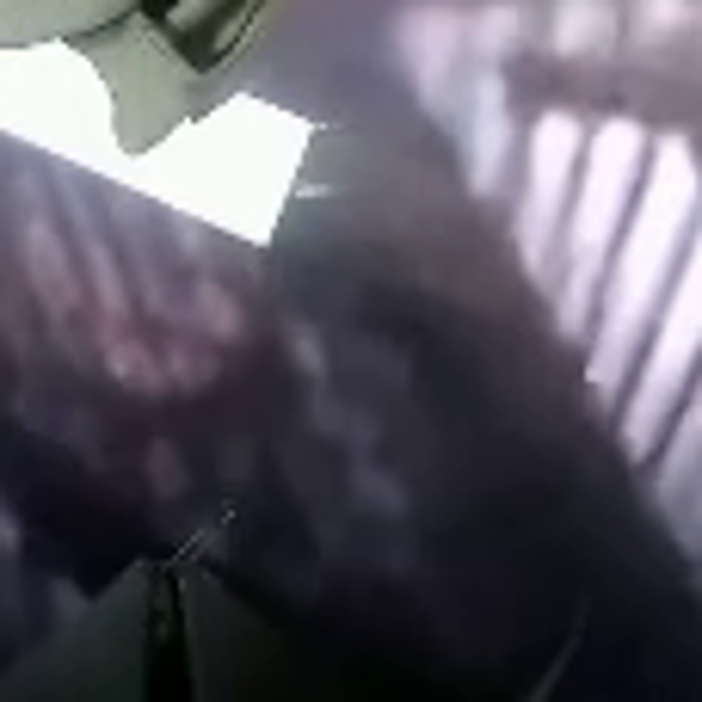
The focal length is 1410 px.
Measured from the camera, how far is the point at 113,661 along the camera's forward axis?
0.427 ft

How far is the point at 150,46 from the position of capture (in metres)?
0.301

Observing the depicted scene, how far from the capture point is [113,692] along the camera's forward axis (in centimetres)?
12.3

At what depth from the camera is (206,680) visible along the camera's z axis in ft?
0.434

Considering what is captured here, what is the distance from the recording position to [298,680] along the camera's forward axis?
0.414 ft

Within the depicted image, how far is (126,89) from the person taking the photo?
310 mm

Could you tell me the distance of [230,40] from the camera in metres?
0.306
